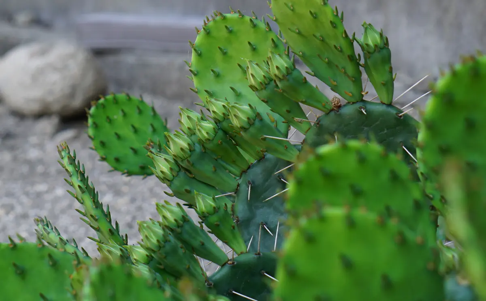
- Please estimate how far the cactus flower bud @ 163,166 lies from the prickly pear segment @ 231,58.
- around 0.140 m
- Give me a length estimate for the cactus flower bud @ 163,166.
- around 0.033 m
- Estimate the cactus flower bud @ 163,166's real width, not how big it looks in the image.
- around 0.023 m
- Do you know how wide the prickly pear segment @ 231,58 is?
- around 0.096 m
